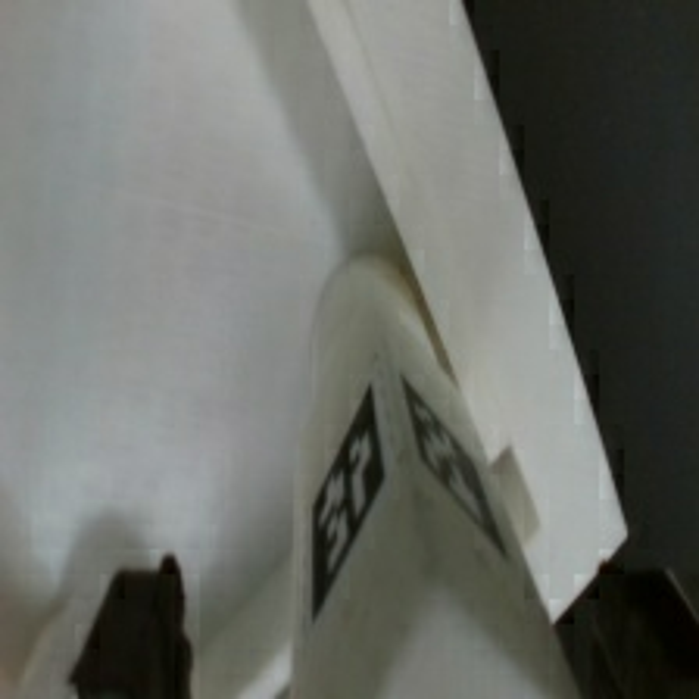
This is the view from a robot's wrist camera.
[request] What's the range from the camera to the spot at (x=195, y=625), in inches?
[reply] About 6.8 inches
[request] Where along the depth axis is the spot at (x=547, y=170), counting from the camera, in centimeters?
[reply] About 15.1 centimeters
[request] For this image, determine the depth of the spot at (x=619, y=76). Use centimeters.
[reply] About 14.7 centimeters
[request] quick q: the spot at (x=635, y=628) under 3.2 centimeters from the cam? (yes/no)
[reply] No
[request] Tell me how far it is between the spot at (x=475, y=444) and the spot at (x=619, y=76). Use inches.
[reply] About 3.3 inches
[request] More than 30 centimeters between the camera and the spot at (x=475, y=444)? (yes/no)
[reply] No
